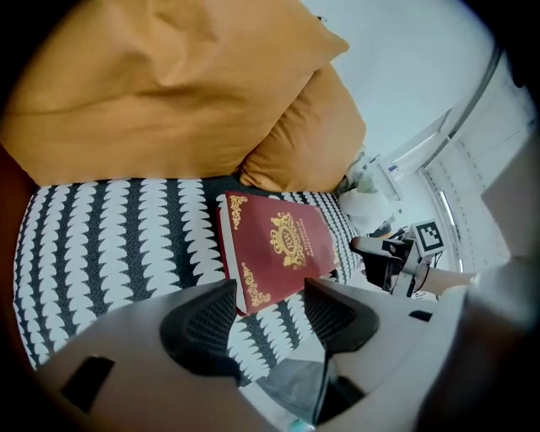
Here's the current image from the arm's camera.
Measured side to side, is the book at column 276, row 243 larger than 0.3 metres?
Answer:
No.
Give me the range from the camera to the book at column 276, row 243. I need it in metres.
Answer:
0.198 metres.
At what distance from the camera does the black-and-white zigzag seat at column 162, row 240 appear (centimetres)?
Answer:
14.9 centimetres.
